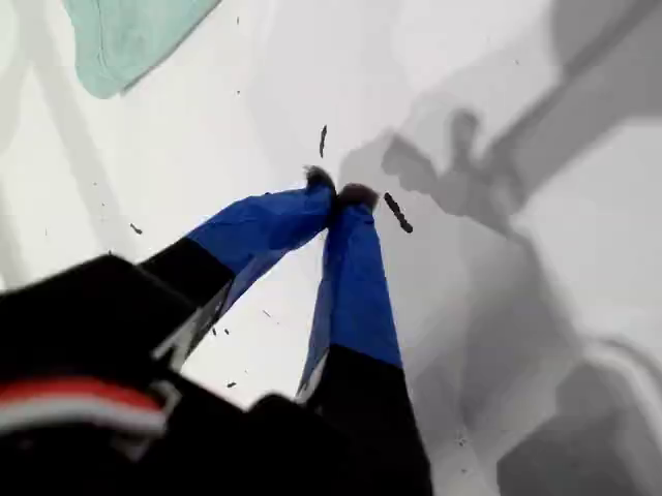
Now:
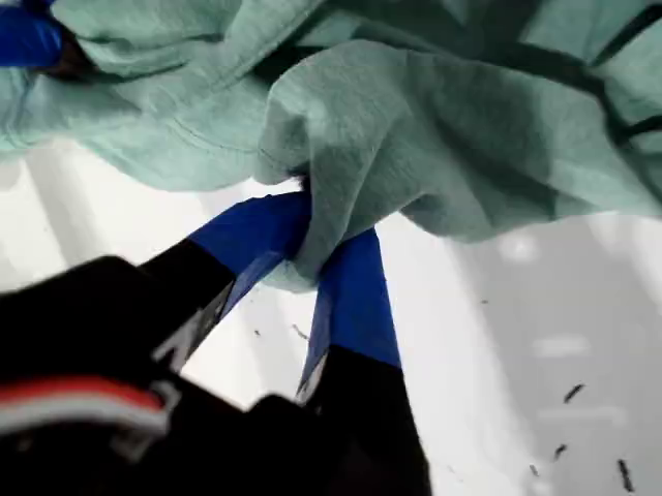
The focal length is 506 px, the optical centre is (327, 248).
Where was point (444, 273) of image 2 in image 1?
[228, 93]
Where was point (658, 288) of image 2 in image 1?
out of view
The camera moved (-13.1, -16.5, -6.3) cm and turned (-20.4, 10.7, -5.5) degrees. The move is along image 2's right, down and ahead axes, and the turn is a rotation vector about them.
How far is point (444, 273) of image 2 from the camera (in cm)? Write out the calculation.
Match in image 1: (228, 93)
Lens distortion: small
Corrected for the turn = (228, 93) rotated by (20.4, -10.7, 5.5) degrees = (121, -176)
Disparity in y = -176 - 273 = -449 px
Pixels from centre = -176 - 248 = -424 px
Depth = (focal length * move down - pixels from centre * move ahead) / disparity = (506 * (-16.5) - (-424) * (-6.3)) / (-449) = (-8349 - 2671.2) / (-449) = -11020.2 / (-449) = 24.5 cm
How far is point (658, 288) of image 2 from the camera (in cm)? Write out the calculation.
Match in image 1: out of view, so can't triangulate
Depth by eye ≈ 20.2 cm
